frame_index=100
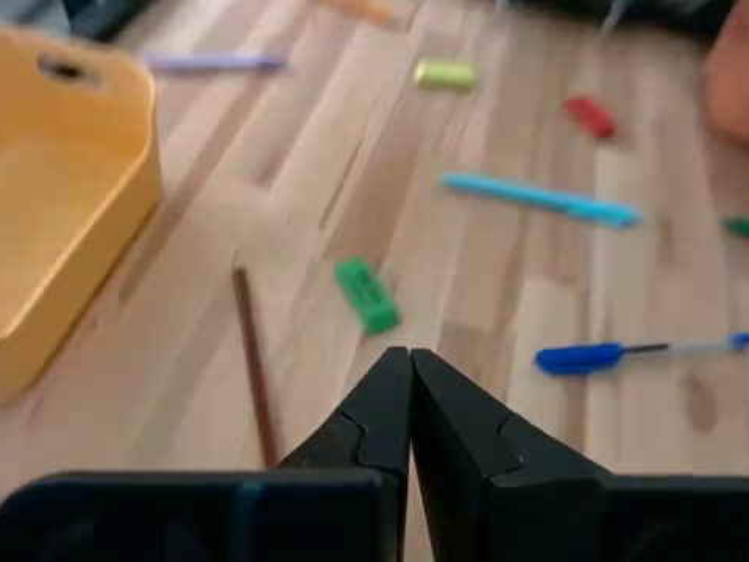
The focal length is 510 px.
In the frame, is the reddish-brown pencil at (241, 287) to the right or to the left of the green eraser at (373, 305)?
left
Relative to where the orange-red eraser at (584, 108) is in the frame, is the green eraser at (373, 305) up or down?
down
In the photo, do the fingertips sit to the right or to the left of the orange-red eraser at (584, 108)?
left
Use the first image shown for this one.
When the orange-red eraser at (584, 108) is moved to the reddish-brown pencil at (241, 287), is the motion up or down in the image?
down
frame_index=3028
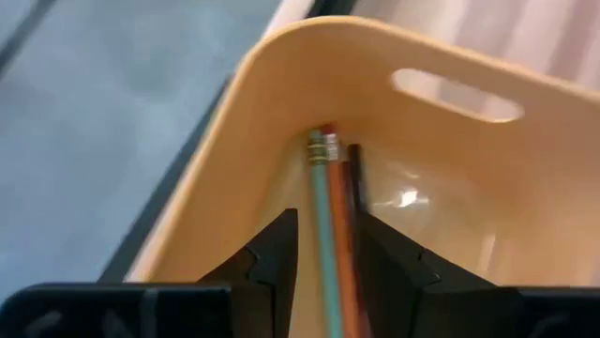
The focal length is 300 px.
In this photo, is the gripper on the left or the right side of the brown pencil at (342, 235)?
left
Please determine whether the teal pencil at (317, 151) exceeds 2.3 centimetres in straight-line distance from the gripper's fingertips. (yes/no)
yes
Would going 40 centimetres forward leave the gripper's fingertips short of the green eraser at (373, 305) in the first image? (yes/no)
no
